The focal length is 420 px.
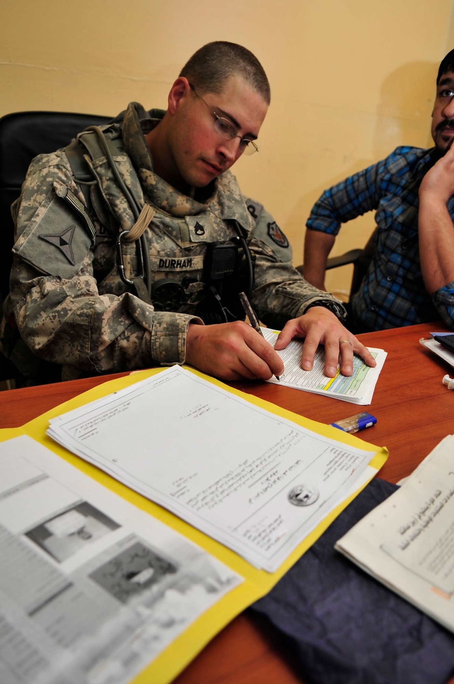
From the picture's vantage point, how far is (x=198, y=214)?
1.08 metres

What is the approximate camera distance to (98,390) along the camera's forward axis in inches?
24.4

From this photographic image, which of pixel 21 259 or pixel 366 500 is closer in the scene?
pixel 366 500

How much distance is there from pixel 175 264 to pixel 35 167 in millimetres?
362

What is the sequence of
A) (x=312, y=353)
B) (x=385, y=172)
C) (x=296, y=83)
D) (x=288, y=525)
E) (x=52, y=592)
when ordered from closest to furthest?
(x=52, y=592)
(x=288, y=525)
(x=312, y=353)
(x=385, y=172)
(x=296, y=83)

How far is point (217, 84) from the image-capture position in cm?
100

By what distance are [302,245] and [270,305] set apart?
1157 millimetres

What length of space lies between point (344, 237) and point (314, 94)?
75 cm

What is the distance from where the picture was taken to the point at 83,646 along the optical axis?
0.27 m

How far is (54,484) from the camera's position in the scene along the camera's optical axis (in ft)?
1.36

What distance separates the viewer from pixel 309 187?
210 centimetres

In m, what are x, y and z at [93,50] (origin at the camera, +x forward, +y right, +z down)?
(1.37, -0.44, -0.96)

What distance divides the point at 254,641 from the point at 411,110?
102 inches

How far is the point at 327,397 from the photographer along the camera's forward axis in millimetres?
665

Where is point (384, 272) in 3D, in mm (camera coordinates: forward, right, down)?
(1409, 533, -235)

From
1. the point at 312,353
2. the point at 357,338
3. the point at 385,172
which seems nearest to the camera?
the point at 312,353

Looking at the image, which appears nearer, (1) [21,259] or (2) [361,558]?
(2) [361,558]

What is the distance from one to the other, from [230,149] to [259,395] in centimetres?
69

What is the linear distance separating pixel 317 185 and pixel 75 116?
1378 millimetres

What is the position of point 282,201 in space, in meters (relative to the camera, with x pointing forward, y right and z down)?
(2.04, 0.27, -0.69)

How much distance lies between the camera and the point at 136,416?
55cm

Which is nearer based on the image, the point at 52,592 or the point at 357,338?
the point at 52,592

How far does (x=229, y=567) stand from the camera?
34cm
